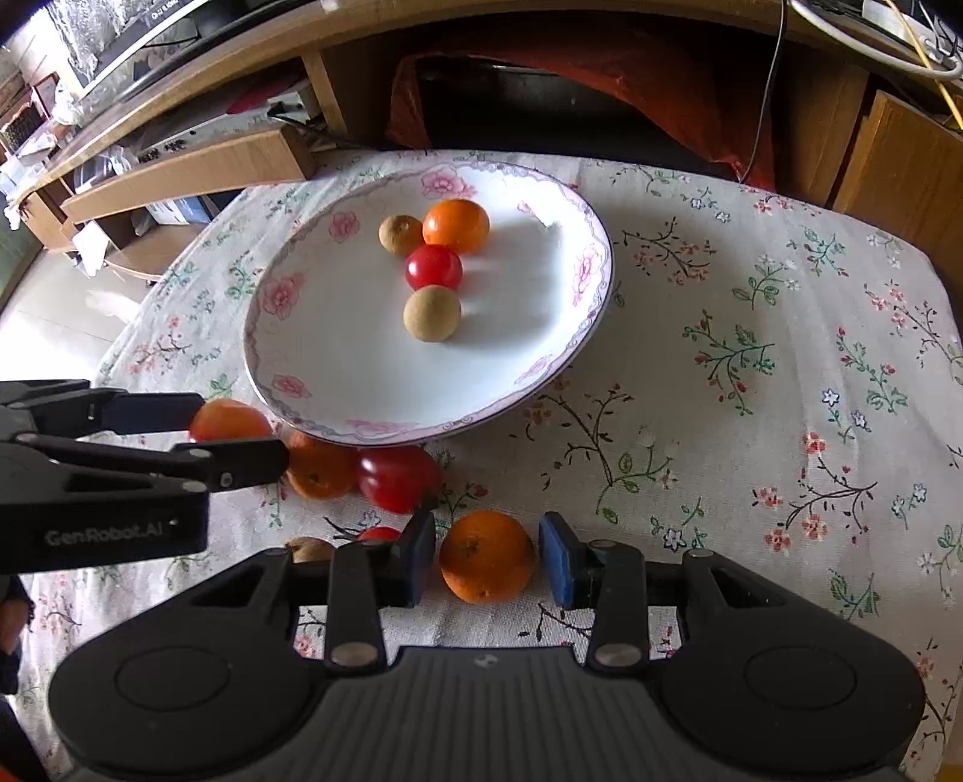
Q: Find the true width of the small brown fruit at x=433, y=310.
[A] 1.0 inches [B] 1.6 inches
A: [A] 1.0 inches
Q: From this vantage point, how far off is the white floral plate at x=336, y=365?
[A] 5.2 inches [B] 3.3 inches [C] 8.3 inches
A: [C] 8.3 inches
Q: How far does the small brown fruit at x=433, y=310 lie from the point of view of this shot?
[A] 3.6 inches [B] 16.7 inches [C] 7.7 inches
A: [C] 7.7 inches
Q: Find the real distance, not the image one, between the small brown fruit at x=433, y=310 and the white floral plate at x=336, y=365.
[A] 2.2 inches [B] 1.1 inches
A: [A] 2.2 inches
